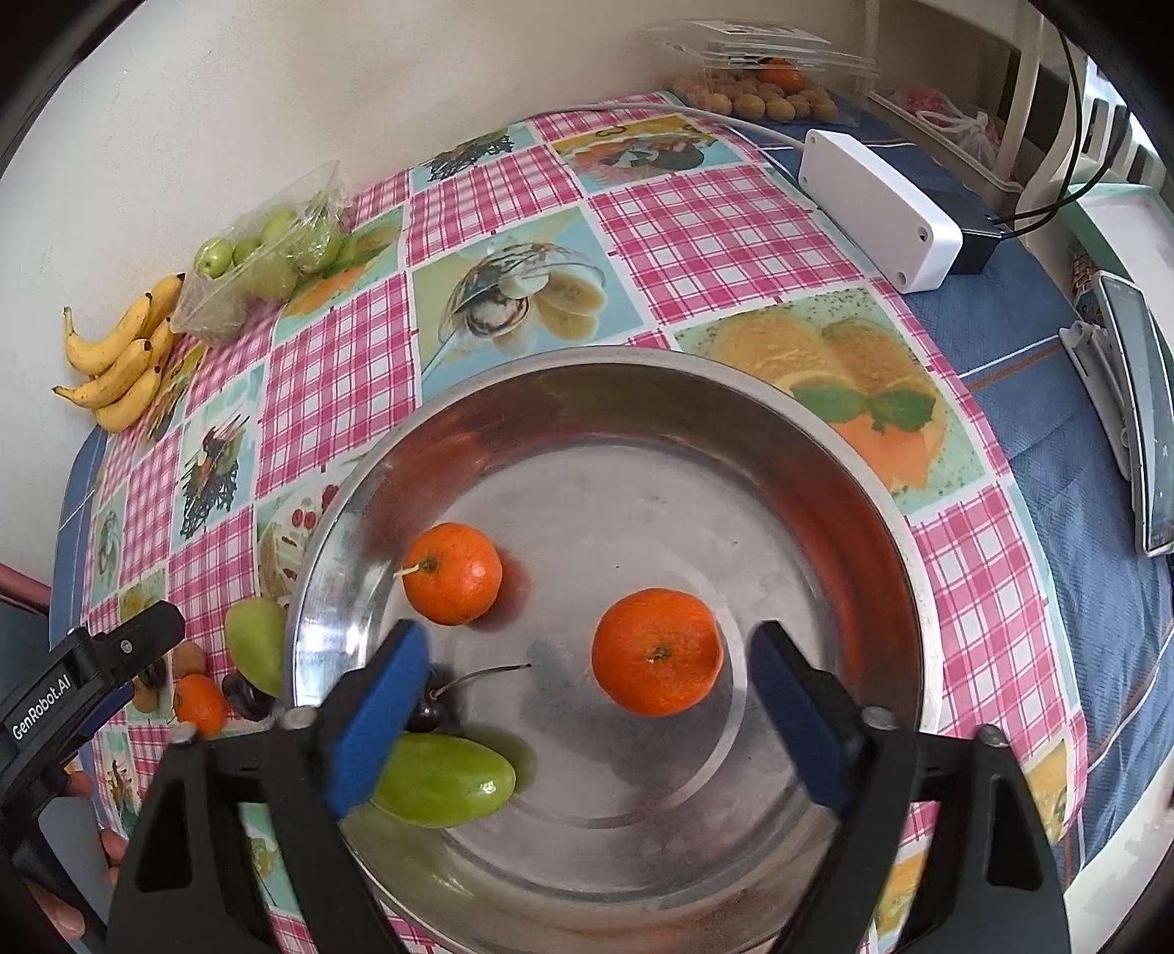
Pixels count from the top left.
- the orange at [658, 654] width estimate: 4 centimeters.
- distance from camera to the steel bowl: 17 centimeters.
